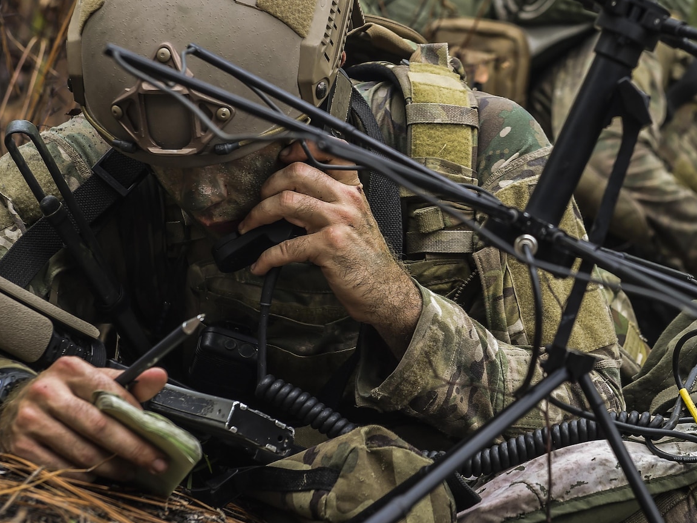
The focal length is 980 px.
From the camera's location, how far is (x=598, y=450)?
7.05 feet

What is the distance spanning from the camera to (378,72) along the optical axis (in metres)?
2.65

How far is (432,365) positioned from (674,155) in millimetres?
3542

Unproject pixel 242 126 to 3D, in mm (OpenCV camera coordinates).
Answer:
(-231, -297, 2175)

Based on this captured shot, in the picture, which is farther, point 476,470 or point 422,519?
point 476,470

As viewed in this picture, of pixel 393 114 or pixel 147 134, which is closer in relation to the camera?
pixel 147 134

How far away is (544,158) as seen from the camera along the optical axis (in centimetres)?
251

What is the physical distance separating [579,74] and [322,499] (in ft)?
10.5

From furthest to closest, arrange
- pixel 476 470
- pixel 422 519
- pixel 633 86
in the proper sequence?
1. pixel 476 470
2. pixel 422 519
3. pixel 633 86

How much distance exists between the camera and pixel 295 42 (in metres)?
2.18

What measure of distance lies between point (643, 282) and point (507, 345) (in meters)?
1.00

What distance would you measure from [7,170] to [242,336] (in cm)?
75

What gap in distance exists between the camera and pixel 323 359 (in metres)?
2.52

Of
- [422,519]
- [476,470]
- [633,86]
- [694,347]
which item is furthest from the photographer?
[694,347]

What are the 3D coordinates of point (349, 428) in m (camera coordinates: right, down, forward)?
(0.00, 0.39, 2.30)

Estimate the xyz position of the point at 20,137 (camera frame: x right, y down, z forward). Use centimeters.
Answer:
(-103, -39, 318)

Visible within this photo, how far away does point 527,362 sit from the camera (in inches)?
93.7

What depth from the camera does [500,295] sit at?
2.44m

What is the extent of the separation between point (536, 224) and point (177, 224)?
1236 millimetres

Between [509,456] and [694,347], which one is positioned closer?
[509,456]

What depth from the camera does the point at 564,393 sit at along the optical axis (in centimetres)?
233

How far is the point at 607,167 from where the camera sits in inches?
181

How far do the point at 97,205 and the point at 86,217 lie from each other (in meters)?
0.04
